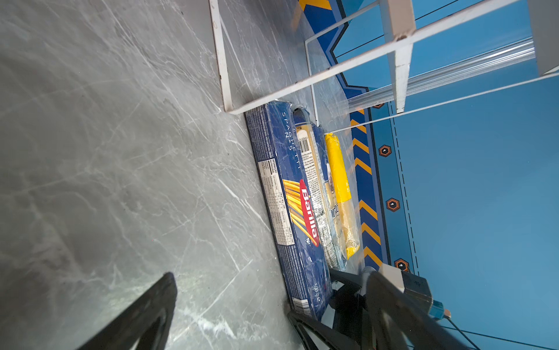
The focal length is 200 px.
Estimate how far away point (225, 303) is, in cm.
17.5
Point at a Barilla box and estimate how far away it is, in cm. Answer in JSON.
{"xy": [272, 133], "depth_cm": 21.6}
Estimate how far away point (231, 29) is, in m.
0.231
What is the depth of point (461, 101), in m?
0.666
